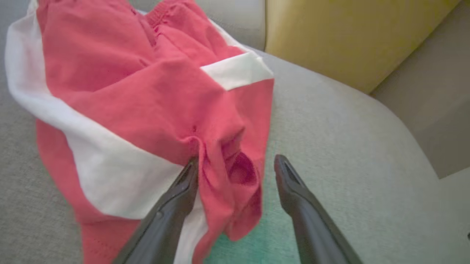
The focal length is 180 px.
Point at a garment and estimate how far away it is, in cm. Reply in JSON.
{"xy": [142, 88], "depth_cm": 9.1}
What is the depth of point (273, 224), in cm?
14.0
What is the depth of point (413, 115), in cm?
38.4
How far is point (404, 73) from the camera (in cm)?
41.7
